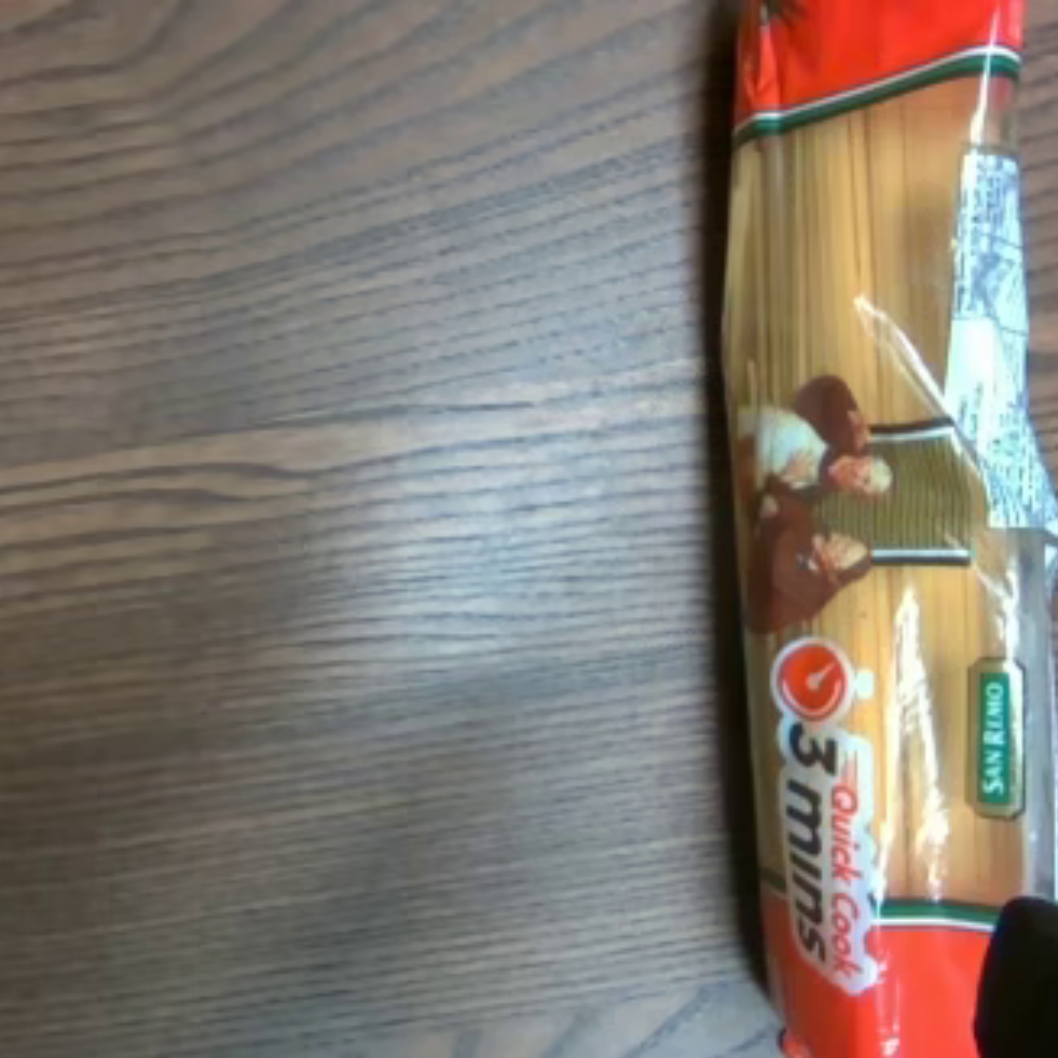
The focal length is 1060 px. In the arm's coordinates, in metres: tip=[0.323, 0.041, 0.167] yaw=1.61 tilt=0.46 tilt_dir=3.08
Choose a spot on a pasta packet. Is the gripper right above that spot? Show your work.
Pasta packet: pixel (901, 516)
Where the gripper would land: (373, 721)
Offset right in the picture ≈ 0.111 m
Offset up in the picture ≈ 0.050 m
Picture right, in the arm's axes = (cos(yaw), sin(yaw)) = (cos(1.61), sin(1.61)) = (-0.039, 0.999)
Picture up, in the arm's axes = (-sin(yaw), cos(yaw)) = (-0.999, -0.039)
Move = offset right * picture right + offset up * picture up = 0.111 * (-0.039, 0.999) + 0.050 * (-0.999, -0.039) = (-0.054, 0.109) m
Target = tip + move = (0.323, 0.041) + (-0.054, 0.109) = (0.269, 0.150) m
Length of the move = sqrt((-0.054)^2 + 0.109^2) = 0.122 m
Lined up (within 0.02 m)? 0.122 >= 0.02, so no
